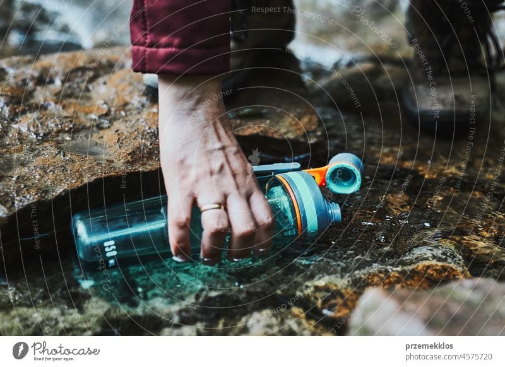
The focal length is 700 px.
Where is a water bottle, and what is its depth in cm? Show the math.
Position in the image: (151, 222)
Edge pixels: (75, 241), (334, 203)
Apparent size = sqrt((334 - 75)**2 + (241 - 203)**2) = 262 px
Real size ~ 24.3 cm
Depth = focal length * real size / apparent size = 700 * 24.3 / 262 = 64.9 cm
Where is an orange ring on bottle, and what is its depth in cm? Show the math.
Position in the image: (293, 201)
Edge pixels: (279, 174), (302, 230)
Apparent size = sqrt((302 - 279)**2 + (230 - 174)**2) = 61 px
Real size ~ 5.5 cm
Depth = focal length * real size / apparent size = 700 * 5.5 / 61 = 63.1 cm
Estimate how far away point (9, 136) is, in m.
0.77
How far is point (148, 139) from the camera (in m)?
0.79
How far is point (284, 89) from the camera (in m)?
0.96
